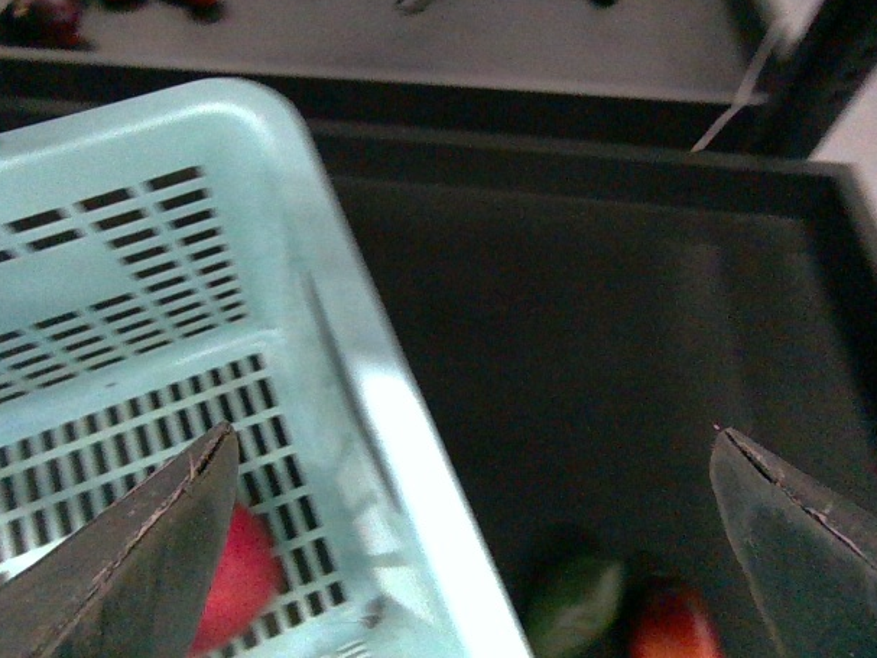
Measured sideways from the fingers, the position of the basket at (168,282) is fifteen centimetres left.
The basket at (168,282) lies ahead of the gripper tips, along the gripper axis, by twenty-one centimetres.
